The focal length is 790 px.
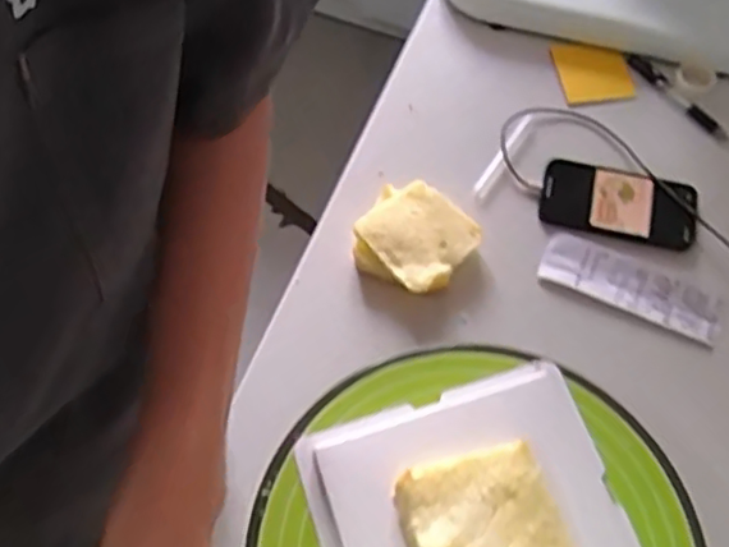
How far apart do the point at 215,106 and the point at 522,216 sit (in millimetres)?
452

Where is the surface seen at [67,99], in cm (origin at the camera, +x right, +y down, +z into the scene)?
(-10.5, -6.1, 28.0)

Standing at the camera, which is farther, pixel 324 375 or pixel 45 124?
pixel 324 375

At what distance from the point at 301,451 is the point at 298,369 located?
261 mm

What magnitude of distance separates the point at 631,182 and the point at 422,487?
0.429m

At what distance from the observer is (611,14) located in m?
0.843

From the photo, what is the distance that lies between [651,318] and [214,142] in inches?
18.72

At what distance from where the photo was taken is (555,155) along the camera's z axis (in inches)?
31.17

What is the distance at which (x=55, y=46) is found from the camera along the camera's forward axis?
268 millimetres

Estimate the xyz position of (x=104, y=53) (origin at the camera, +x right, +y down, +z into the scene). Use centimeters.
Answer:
(-9.2, -7.8, 28.0)

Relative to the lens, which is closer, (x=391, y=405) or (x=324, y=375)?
(x=391, y=405)

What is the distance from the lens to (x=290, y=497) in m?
0.526

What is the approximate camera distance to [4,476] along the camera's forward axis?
1.375ft

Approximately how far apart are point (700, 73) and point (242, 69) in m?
0.609

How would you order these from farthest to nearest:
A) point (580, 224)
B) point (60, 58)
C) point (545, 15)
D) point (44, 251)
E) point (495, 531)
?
point (545, 15) > point (580, 224) > point (495, 531) > point (44, 251) > point (60, 58)

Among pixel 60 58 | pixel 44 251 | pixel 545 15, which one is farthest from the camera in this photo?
pixel 545 15

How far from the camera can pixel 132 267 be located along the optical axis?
0.362 meters

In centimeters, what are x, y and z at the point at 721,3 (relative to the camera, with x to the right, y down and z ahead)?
(36.2, -27.4, 80.5)

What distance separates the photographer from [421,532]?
0.479m

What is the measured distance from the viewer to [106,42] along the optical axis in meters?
0.278

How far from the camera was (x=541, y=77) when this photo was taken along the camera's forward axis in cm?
84.0

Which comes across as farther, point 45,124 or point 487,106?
point 487,106

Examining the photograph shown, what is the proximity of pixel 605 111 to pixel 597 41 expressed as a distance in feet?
0.308
